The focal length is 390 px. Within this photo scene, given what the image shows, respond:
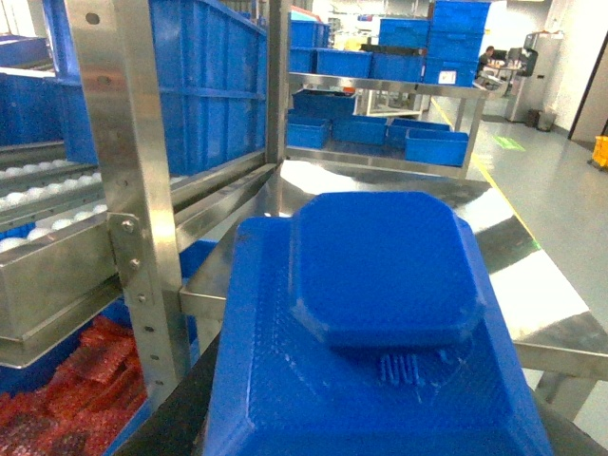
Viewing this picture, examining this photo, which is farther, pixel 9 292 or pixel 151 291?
pixel 151 291

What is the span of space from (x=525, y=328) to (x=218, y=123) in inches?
26.63

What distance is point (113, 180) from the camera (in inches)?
15.51

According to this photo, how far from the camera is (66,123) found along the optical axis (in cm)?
79.6

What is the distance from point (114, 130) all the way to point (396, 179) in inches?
28.56

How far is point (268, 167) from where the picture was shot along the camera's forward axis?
0.991m

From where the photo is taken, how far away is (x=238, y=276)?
0.227 feet

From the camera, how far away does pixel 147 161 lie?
0.395 meters

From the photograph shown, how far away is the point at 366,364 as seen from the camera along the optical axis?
0.204 ft

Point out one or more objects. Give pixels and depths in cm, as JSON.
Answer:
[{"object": "bottom shelf", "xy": [47, 275], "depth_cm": 35.3}, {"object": "large blue bin", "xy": [210, 85], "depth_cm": 75.9}]

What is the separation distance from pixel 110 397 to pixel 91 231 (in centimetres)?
54.6

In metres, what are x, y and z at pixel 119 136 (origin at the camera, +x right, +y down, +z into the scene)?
(-0.189, -0.097, 0.373)

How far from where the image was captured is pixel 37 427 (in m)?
0.687

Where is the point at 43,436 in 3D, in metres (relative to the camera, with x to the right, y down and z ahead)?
(-0.477, 0.356, 0.677)

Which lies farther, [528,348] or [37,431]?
[37,431]

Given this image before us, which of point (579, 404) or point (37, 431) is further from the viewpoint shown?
point (37, 431)

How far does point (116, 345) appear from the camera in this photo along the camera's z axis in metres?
0.917

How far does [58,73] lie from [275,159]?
0.495 meters
